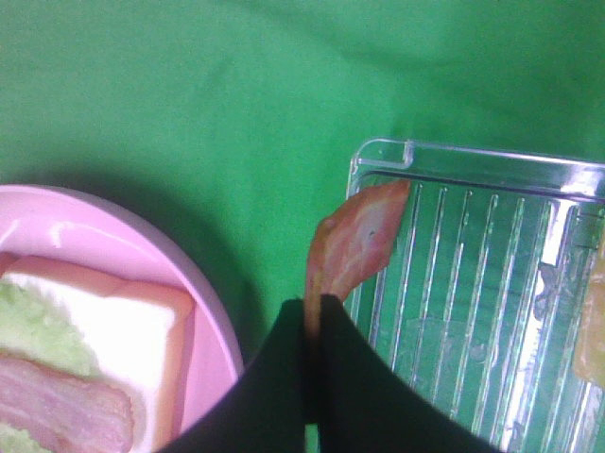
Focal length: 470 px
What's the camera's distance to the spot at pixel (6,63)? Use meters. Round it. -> 0.25m
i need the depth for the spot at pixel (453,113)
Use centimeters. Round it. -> 21cm
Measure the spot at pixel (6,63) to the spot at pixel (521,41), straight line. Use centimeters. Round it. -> 26cm
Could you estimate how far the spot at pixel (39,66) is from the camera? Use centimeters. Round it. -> 25cm
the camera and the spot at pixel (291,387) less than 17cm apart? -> Yes
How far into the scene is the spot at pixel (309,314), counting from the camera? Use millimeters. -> 106mm
